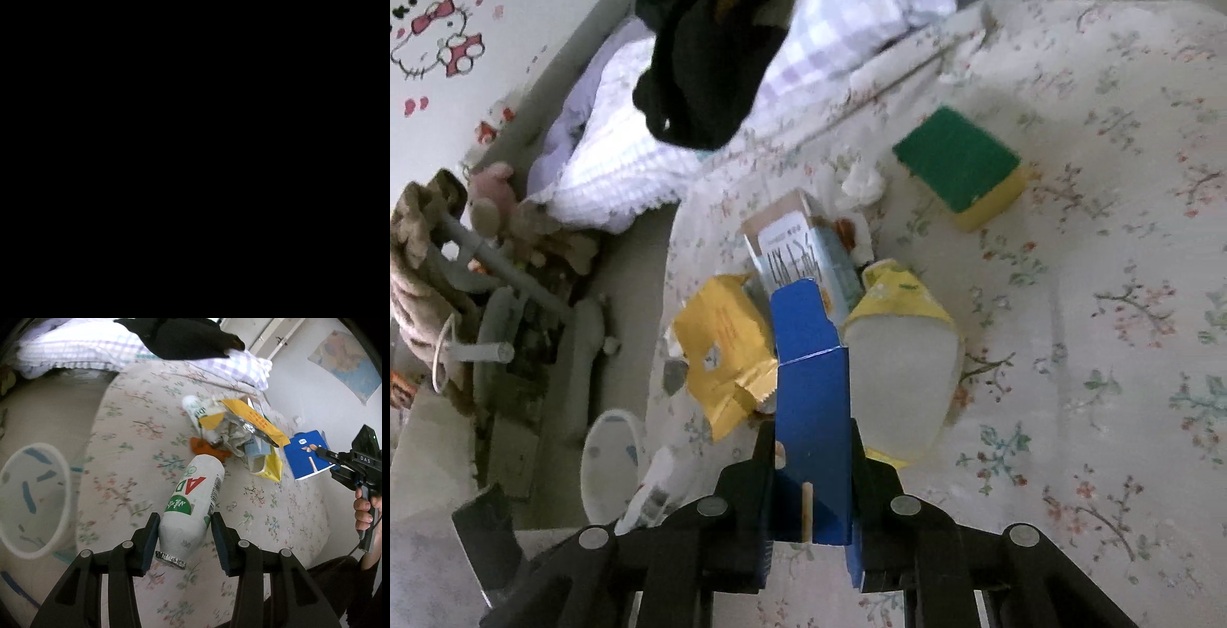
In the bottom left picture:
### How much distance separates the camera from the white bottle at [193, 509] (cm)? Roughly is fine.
10 cm

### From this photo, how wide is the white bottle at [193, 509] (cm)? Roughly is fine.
3 cm

